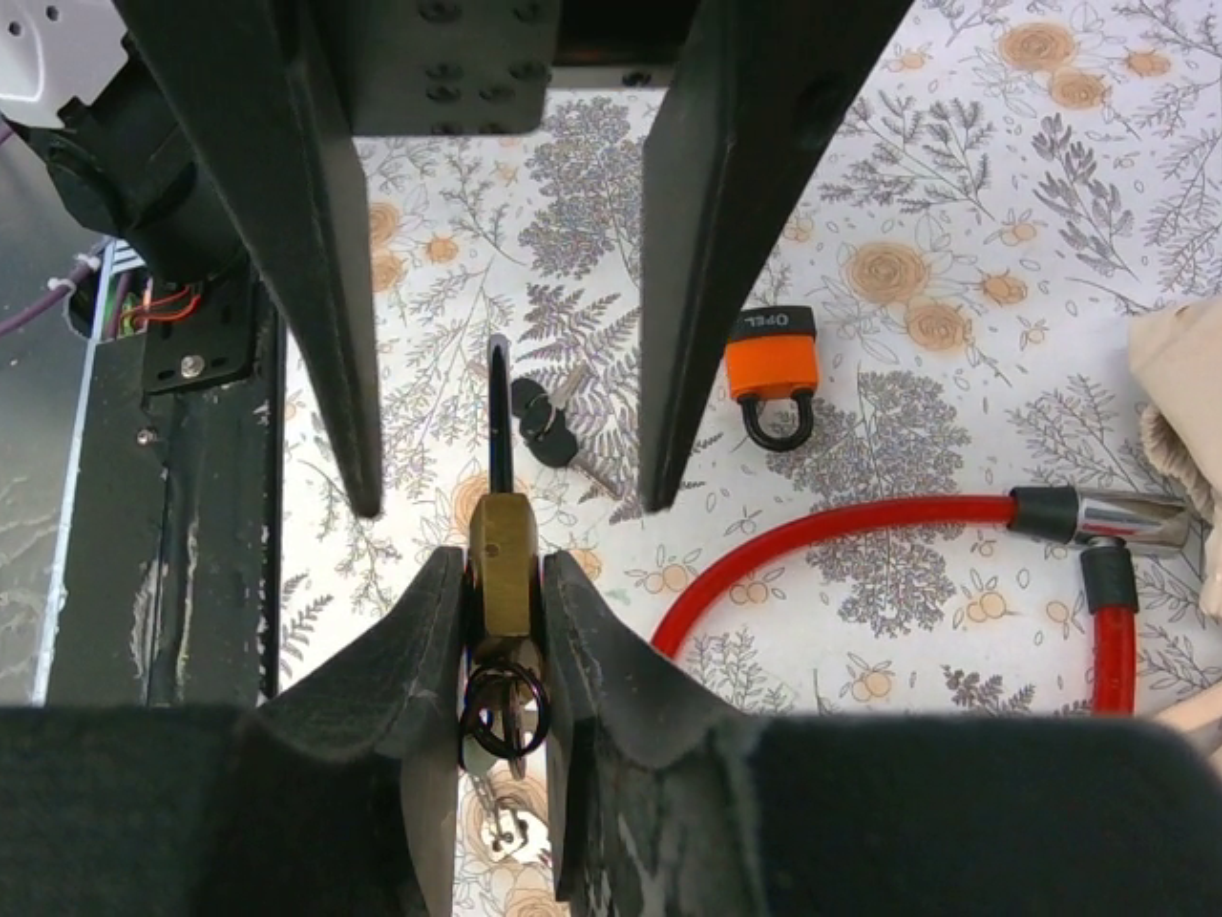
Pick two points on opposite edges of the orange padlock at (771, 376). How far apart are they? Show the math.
Actual span ≈ 7.1 cm
Opposite edges: (768, 308), (776, 451)
Apparent span = sqrt((776 - 768)^2 + (451 - 308)^2) = 143 px
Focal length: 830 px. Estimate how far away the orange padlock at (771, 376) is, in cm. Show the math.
Depth = focal length * actual span / apparent span = 830 * 7.1 / 143 = 41.2 cm
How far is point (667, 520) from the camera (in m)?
0.394
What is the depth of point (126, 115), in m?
0.412
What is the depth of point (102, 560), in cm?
45.0
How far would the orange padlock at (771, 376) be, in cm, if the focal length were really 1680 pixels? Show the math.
Depth = focal length * actual span / apparent span = 1680 * 7.1 / 143 = 83.4 cm
